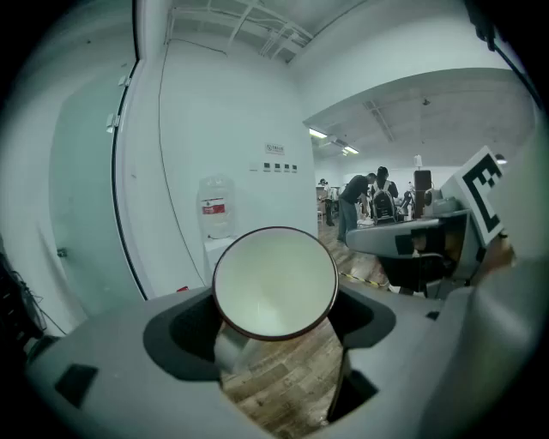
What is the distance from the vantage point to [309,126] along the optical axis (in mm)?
1579

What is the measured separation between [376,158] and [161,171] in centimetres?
641.8

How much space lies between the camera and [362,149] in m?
4.545

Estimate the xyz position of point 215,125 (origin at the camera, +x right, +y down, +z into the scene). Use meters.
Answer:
(-0.514, -0.820, 0.927)

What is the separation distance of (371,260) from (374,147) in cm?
501.6

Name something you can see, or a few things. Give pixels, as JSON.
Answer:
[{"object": "cup", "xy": [274, 282]}]

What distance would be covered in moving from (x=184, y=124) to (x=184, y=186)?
1.705 ft

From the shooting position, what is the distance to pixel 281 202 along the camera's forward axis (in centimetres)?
142.1

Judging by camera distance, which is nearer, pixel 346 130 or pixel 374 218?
pixel 374 218

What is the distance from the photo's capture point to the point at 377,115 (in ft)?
8.360

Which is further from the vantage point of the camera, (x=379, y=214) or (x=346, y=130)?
(x=346, y=130)

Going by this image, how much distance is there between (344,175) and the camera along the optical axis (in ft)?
15.983

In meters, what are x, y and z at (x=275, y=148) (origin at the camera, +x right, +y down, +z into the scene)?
(0.011, -0.774, 1.310)

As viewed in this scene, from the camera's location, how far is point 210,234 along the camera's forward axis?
876 mm

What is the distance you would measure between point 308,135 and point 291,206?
1045mm

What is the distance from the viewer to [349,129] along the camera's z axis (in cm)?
369.6

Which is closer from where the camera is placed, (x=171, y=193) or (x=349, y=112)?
(x=171, y=193)

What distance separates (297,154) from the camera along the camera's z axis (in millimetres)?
1491
